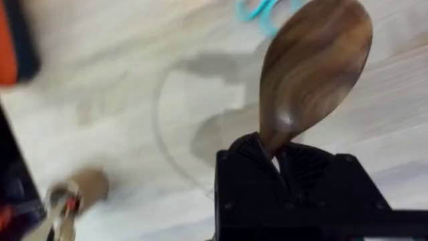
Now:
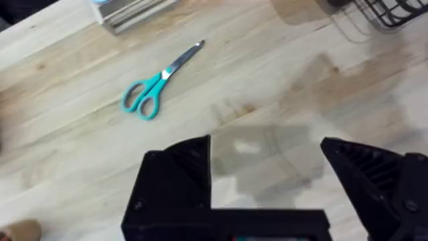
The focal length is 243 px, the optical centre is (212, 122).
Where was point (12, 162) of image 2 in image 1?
[60, 86]
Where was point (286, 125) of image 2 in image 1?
out of view
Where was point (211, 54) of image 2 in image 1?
out of view
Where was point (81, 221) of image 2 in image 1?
[165, 173]
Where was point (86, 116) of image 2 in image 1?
[172, 24]
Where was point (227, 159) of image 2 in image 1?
[392, 108]
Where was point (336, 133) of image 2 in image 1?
out of view
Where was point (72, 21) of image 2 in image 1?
out of view
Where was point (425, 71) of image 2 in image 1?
out of view
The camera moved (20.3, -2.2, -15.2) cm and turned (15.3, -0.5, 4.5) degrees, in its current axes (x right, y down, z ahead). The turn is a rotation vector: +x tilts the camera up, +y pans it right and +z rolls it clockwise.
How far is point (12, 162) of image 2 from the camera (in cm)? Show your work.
Same point in image 1: (60, 86)
Lens distortion: small
Without the rotation = (60, 86) rotated by (-15.3, 0.5, -4.5) degrees = (63, 163)
Shift in x = 63 - 12 = 51 px
Pixels from centre = 63 - 212 = -149 px
Depth = (focal length * move right - pixels from centre * move ahead) / shift = (243 * 20.3 - (-149) * (-15.2)) / 51 = (4932.9 - 2264.8) / 51 = 2668.1 / 51 = 52.3 cm
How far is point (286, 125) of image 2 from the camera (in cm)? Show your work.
Same point in image 1: out of view, so can't triangulate
Depth by eye ~ 44.5 cm
